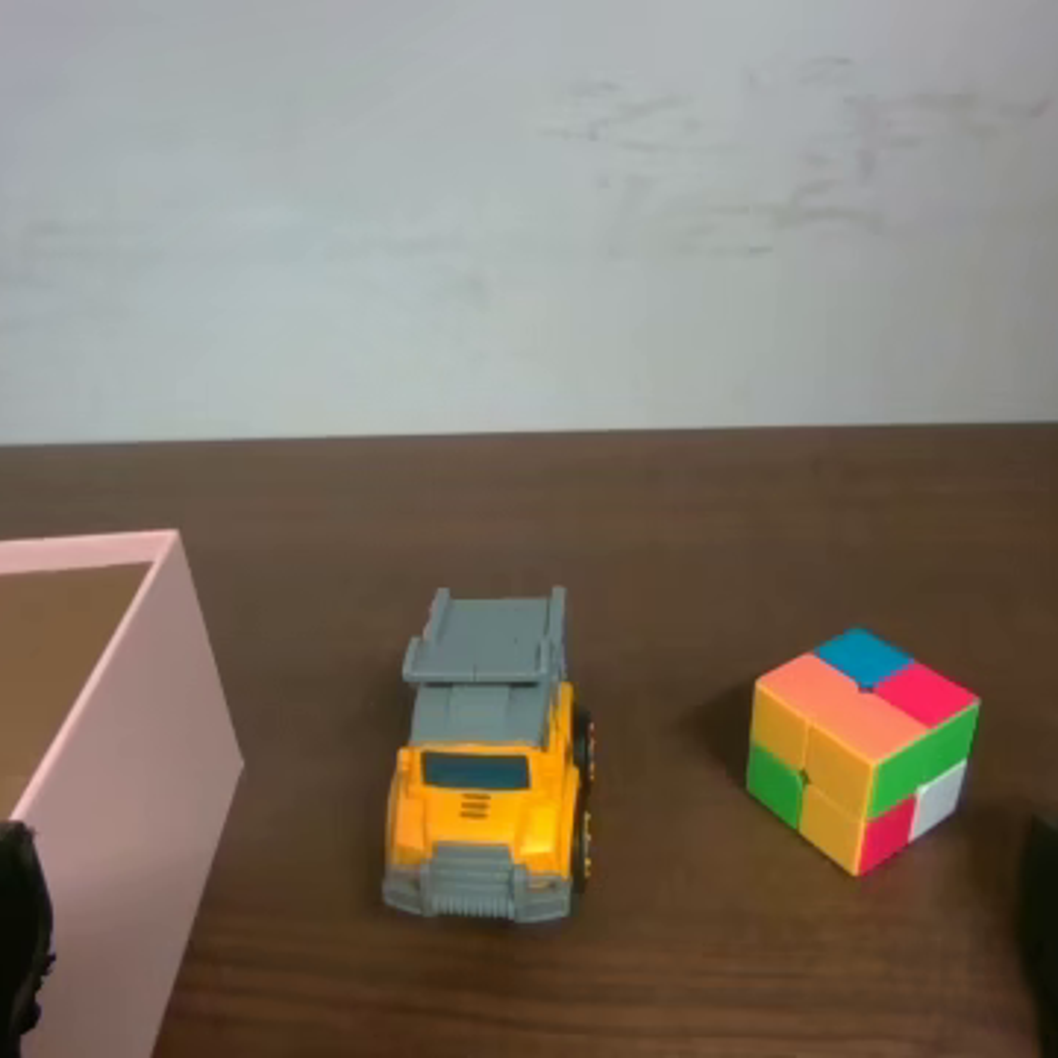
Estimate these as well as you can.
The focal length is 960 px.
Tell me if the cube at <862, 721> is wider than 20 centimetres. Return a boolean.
False
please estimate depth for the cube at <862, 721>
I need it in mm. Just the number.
291
